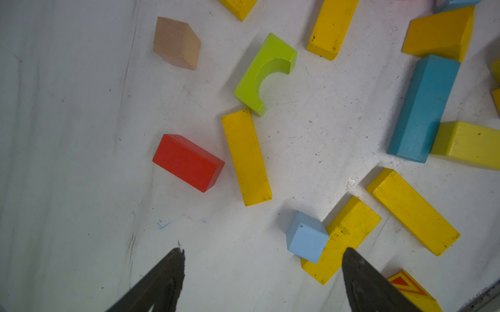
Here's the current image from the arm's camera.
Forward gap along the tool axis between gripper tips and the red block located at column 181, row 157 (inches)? approximately 3.4 in
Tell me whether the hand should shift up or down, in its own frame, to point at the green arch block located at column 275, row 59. up
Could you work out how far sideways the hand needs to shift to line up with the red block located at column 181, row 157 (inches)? 2.9 in left
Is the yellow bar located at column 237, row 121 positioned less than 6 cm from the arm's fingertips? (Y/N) N
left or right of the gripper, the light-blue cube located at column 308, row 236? right
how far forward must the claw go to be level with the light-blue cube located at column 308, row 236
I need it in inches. approximately 2.1 in
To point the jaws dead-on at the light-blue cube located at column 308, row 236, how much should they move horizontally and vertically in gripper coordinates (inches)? 1.9 in right, 2.0 in down
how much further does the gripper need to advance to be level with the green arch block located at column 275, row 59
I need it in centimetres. approximately 11.3 cm
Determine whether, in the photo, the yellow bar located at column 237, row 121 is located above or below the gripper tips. above
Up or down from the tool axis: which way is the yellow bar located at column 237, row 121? up
